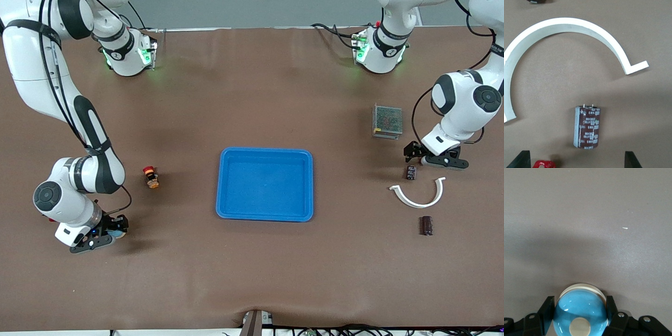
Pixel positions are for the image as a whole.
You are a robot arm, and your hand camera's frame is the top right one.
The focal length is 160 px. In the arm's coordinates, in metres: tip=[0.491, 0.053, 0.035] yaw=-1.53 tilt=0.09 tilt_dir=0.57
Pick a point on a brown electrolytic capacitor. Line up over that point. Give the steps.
Brown electrolytic capacitor: pixel (587, 126)
Where the gripper would land: (581, 146)
Error right in the picture ≈ 0.010 m
Error up in the picture ≈ 0.032 m
Picture right, in the arm's axes = (cos(yaw), sin(yaw)) = (cos(-1.53), sin(-1.53)) = (0.041, -0.999)
Picture up, in the arm's axes = (-sin(yaw), cos(yaw)) = (0.999, 0.041)
Move = error right * picture right + error up * picture up = 0.010 * (0.041, -0.999) + 0.032 * (0.999, 0.041) = (0.032, -0.009) m
New position = tip + move = (0.491, 0.053) + (0.032, -0.009) = (0.523, 0.044) m
Length of the move = sqrt(0.032^2 + (-0.009)^2) = 0.033 m
Lined up to begin with (within 0.02 m)? 0.033 >= 0.02, so no
